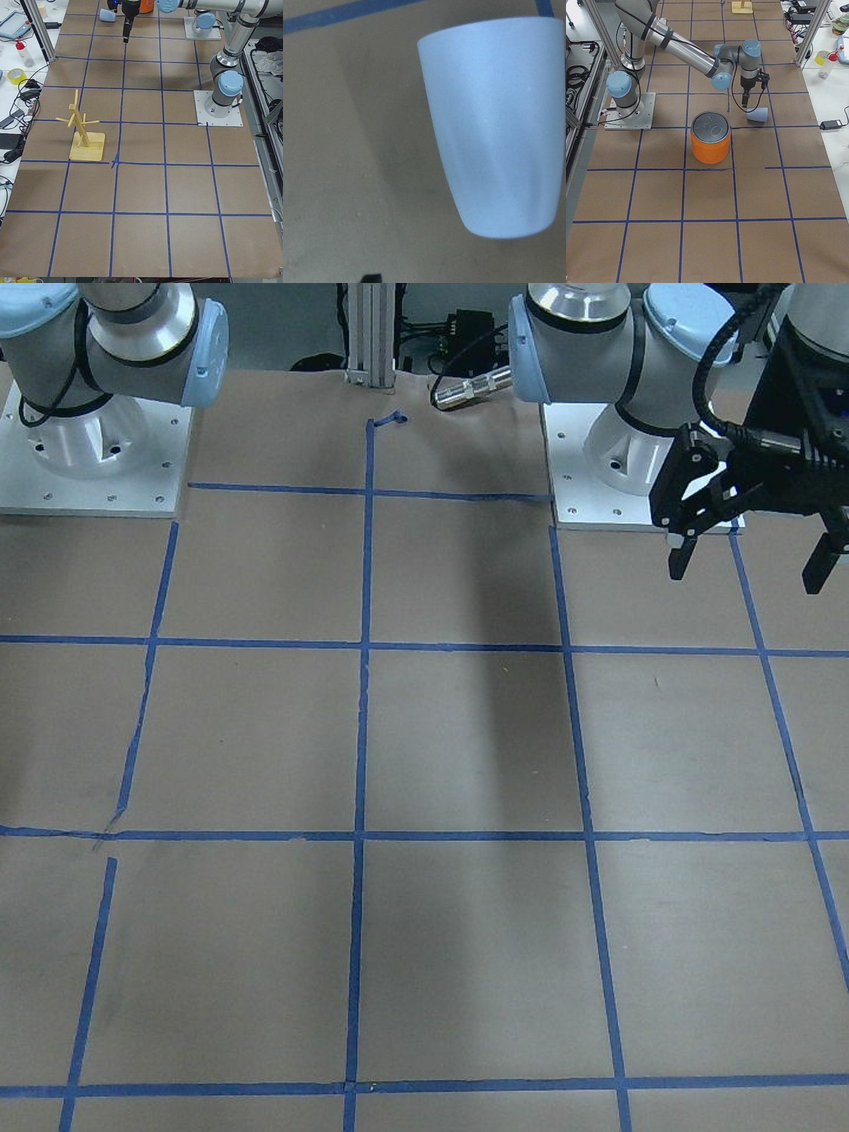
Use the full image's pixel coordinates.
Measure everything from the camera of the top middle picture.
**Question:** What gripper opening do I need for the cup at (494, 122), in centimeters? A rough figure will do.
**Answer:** 7 cm.

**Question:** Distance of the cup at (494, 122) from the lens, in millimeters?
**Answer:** 175 mm.

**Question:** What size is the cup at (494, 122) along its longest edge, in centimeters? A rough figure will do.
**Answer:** 11 cm.

